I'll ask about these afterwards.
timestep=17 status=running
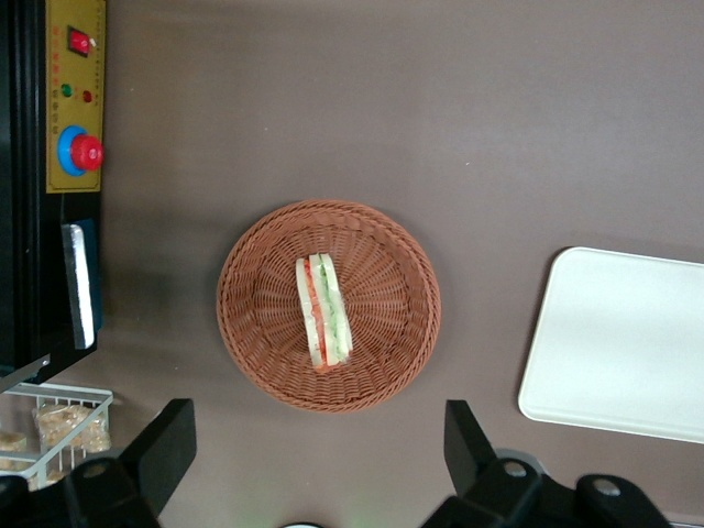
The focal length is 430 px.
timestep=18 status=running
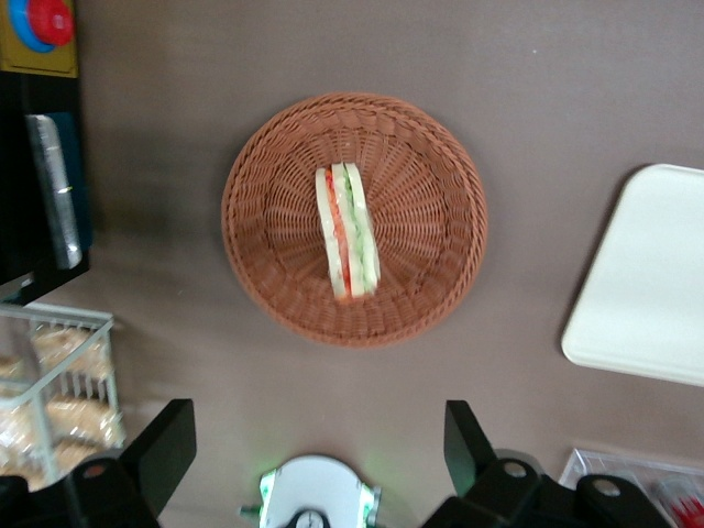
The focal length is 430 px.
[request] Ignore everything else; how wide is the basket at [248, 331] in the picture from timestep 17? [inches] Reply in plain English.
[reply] Best guess: 11.6 in.
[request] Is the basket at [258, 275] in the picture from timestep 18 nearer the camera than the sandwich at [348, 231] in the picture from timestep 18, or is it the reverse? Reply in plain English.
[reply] It looks like the sandwich is nearer.
